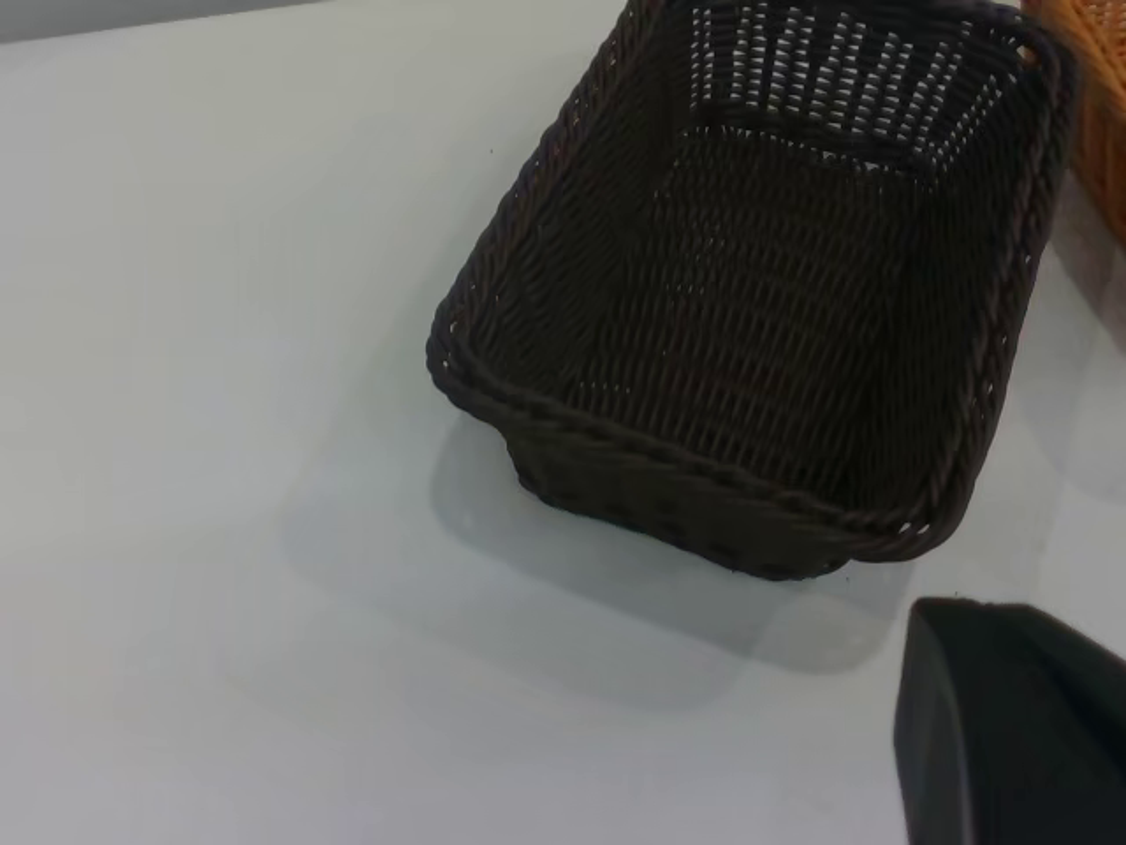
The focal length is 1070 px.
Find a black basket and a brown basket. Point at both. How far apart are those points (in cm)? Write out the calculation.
Black basket: at (773, 298), depth ~ 51.8 cm
Brown basket: at (1091, 88), depth ~ 51.7 cm
Offset across the image ~ 18.0 cm
Depth offset = 51.8 - 51.7 = 0.1 cm
Distance = sqrt(offset across the image**2 + depth offset**2) = sqrt(18.0**2 + 0.1**2) = 18.0 cm
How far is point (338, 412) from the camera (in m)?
0.505
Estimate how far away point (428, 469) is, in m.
0.488
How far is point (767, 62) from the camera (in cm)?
56.1
